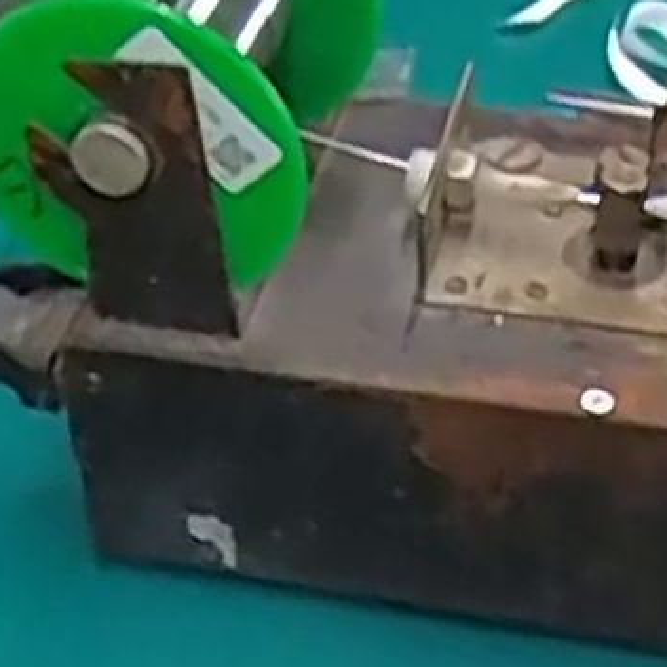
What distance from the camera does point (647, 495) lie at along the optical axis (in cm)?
30.5

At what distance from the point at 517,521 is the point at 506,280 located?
0.168 feet

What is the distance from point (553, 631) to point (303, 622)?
0.184 feet

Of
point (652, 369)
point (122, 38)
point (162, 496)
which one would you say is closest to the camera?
point (122, 38)

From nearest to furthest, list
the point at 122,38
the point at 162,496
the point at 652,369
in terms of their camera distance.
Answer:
the point at 122,38 → the point at 652,369 → the point at 162,496

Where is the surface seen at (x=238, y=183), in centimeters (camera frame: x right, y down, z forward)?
(-1.8, -2.9, 29.2)

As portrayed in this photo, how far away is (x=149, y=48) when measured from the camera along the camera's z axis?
277 mm

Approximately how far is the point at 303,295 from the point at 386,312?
0.060ft

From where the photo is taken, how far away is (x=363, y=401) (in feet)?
1.007

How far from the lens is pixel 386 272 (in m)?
0.333

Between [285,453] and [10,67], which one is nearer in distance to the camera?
[10,67]

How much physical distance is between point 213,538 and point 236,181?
0.301ft

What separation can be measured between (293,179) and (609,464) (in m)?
0.085

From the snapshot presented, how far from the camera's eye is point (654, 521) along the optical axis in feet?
1.017

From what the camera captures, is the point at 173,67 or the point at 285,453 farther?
the point at 285,453

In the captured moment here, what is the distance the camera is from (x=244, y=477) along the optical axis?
1.085 ft

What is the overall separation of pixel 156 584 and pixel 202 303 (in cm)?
8.1

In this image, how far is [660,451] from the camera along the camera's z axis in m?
0.297

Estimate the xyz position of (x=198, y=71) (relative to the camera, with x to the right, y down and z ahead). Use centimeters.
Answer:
(-2.5, -4.8, 27.8)

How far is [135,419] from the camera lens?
32.8cm

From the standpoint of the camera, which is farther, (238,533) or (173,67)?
(238,533)

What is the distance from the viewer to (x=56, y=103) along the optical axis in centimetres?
28.8

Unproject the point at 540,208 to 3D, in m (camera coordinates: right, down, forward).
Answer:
(0.047, -0.028, 0.343)
